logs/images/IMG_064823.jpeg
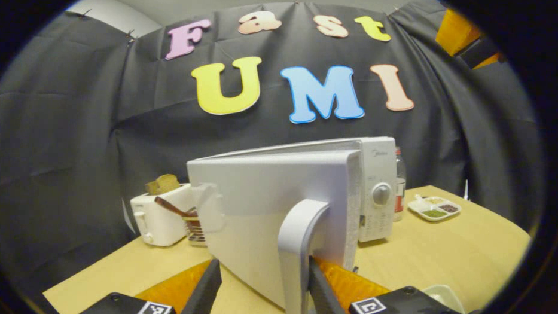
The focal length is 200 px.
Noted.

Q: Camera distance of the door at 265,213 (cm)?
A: 17.3
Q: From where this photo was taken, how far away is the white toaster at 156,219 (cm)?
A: 42.0
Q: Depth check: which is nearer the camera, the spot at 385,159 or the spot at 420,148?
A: spot at 385,159
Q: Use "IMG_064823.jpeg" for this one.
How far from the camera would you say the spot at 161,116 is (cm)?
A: 77.5
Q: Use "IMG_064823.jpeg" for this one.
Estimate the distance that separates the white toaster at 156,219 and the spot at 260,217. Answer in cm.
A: 41.5
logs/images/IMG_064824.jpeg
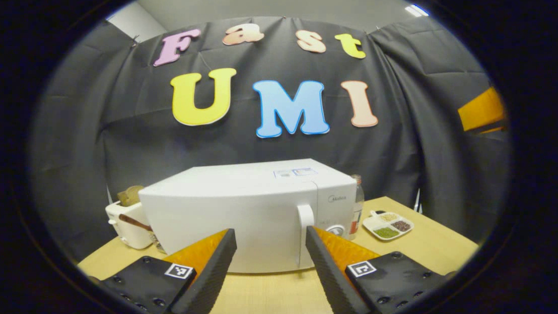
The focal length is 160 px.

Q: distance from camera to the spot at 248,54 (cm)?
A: 70.2
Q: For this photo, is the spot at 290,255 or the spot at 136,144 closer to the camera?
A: spot at 290,255
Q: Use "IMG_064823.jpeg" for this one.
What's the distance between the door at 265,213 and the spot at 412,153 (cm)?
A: 93.4
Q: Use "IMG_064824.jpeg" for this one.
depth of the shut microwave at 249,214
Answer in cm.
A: 25.3
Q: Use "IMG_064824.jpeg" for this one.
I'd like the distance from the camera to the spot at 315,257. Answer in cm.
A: 10.6
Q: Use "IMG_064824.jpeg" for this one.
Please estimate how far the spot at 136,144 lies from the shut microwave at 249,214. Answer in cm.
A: 74.6
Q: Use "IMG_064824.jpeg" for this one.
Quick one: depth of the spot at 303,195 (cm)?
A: 25.7
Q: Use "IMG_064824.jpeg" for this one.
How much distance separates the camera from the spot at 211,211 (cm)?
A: 24.8
